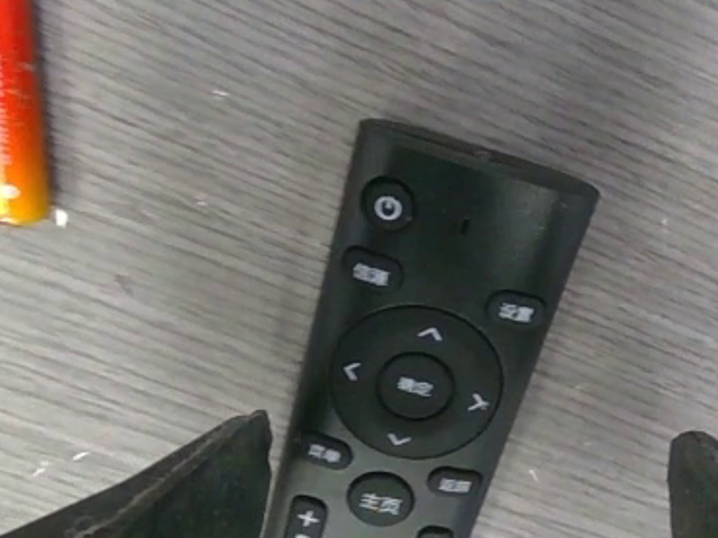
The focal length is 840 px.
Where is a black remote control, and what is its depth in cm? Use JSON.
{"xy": [462, 218], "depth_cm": 13.2}
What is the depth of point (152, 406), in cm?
16.1
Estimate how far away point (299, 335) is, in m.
0.155
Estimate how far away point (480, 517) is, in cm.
17.5
